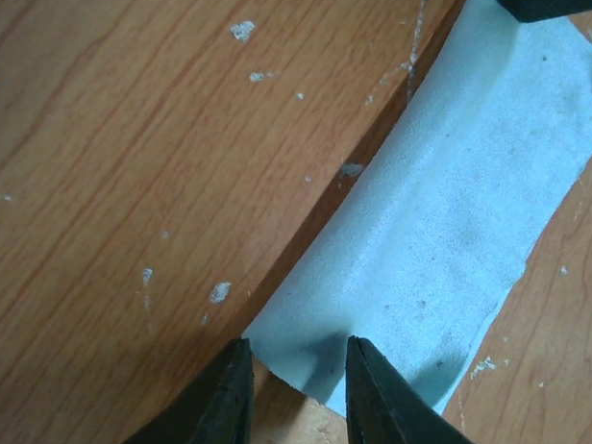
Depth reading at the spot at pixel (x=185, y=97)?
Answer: 93 mm.
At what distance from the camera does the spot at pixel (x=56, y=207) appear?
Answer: 86 mm.
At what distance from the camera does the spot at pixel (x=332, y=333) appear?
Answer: 102 mm.
